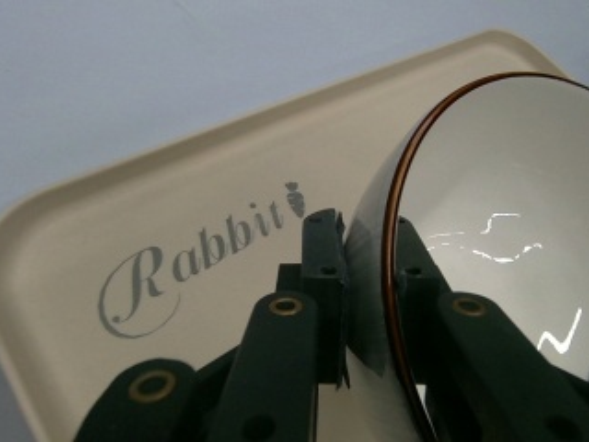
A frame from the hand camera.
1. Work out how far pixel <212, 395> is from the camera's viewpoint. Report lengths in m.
0.066 m or so.
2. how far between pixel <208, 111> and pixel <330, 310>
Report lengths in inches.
I'd say 6.5 in.
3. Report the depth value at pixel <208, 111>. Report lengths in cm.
21.3 cm.
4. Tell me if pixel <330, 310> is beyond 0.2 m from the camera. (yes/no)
No
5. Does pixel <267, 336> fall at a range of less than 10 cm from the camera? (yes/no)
Yes
